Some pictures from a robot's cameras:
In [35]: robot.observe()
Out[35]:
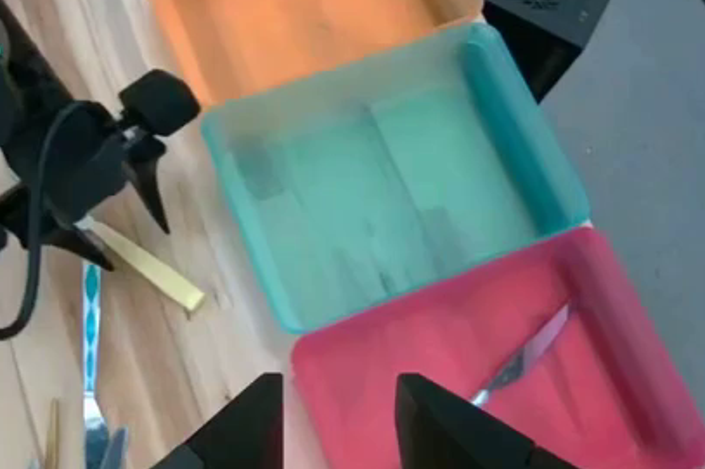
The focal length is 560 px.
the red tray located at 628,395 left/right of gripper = right
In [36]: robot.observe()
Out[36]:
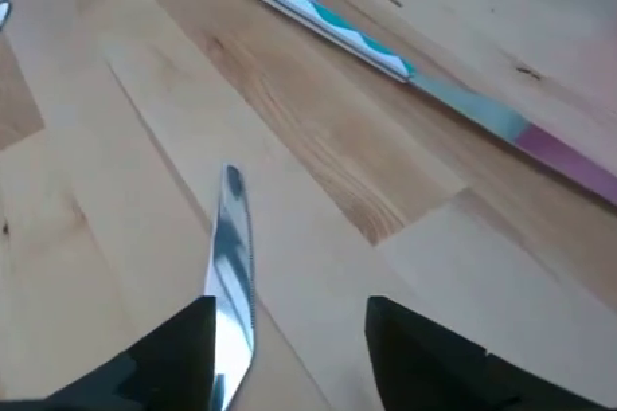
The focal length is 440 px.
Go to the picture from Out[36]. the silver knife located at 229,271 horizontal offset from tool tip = left 2 centimetres
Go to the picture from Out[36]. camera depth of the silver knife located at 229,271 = 16 centimetres
